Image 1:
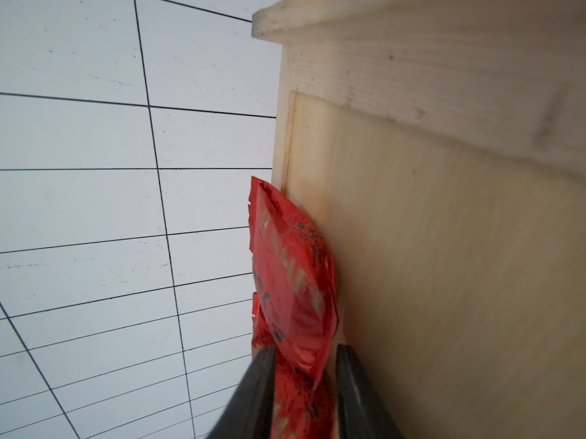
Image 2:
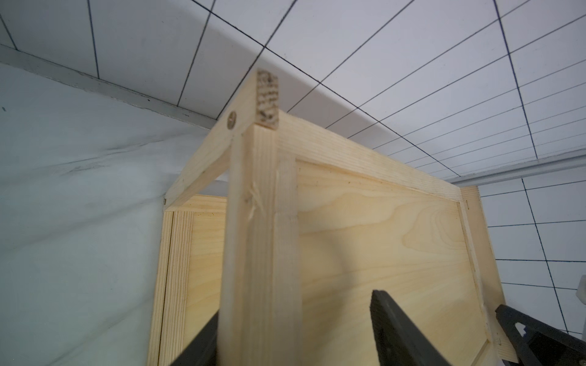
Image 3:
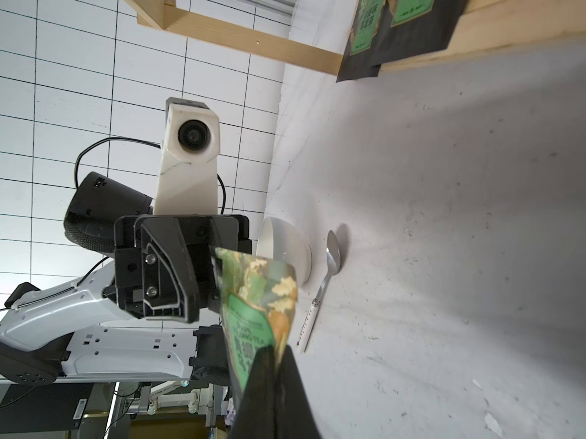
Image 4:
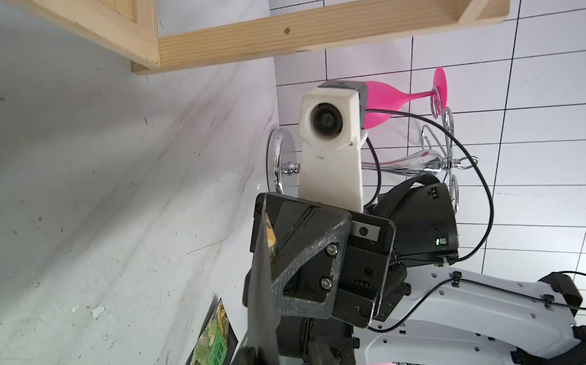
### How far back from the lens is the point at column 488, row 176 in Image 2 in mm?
568 millimetres

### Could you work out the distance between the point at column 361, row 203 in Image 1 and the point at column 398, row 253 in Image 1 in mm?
21 millimetres

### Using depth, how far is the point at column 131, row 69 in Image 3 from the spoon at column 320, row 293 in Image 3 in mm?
697 millimetres

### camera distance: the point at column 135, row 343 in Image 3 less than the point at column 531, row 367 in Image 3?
No

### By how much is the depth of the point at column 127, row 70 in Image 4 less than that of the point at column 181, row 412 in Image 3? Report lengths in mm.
999 millimetres

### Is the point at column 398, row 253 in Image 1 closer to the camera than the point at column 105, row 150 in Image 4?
Yes

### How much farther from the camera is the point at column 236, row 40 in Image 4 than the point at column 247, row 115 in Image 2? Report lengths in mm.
118 millimetres

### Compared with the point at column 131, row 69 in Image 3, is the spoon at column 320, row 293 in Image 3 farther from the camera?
No

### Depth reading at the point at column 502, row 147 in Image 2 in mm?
444 millimetres

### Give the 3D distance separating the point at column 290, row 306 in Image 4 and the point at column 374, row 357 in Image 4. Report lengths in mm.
253 millimetres

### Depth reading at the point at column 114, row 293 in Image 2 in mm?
194 millimetres

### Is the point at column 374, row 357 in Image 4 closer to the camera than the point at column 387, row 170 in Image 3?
No

